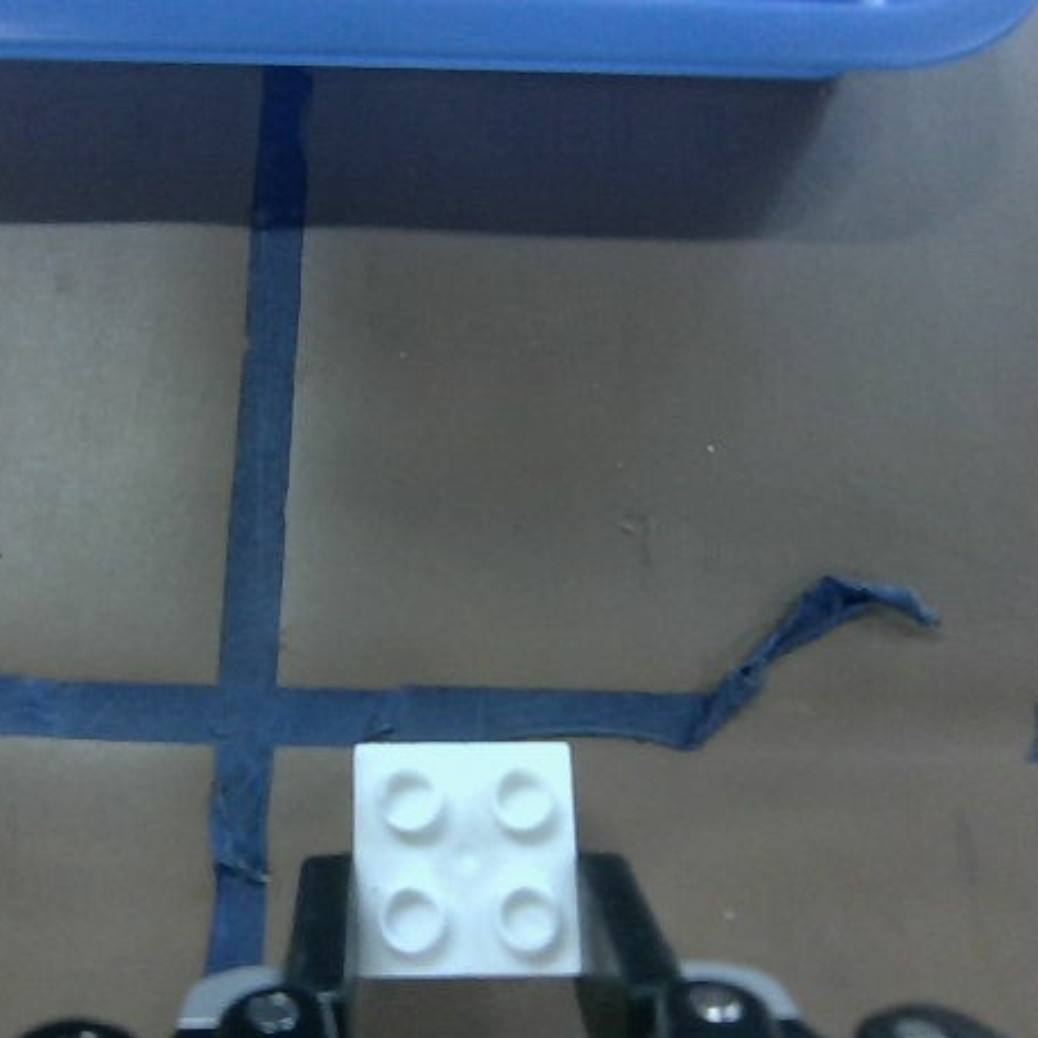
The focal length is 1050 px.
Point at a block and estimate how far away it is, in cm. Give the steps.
Pixel: (464, 853)
Opposite edges: (466, 745), (466, 975)
Apparent size = 975 − 745 = 230 px
Real size ≈ 3.2 cm
Distance from the camera = focal length × real size ÷ apparent size = 1050 × 3.2 ÷ 230 = 14.6 cm
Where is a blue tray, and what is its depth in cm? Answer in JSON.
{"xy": [690, 35], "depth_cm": 18.2}
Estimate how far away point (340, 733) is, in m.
0.178
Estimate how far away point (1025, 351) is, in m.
0.202
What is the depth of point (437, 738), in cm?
17.8
